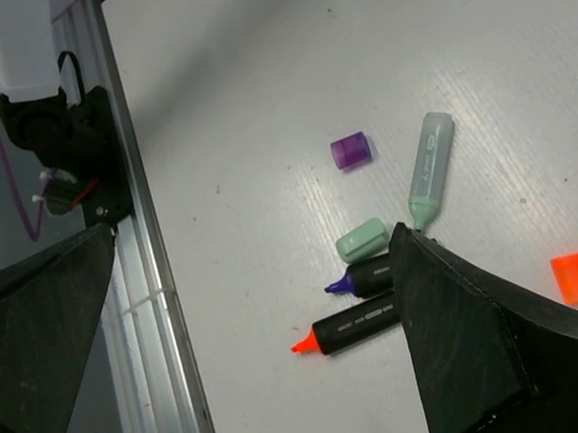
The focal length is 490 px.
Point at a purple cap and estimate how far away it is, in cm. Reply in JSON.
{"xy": [351, 149], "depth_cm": 43.0}
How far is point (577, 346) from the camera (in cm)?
6.1
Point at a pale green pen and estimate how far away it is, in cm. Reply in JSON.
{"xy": [426, 195], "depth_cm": 38.6}
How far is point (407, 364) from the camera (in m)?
0.367
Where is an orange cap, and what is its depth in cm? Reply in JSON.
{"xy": [577, 272], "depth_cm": 32.0}
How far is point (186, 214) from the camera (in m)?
0.521
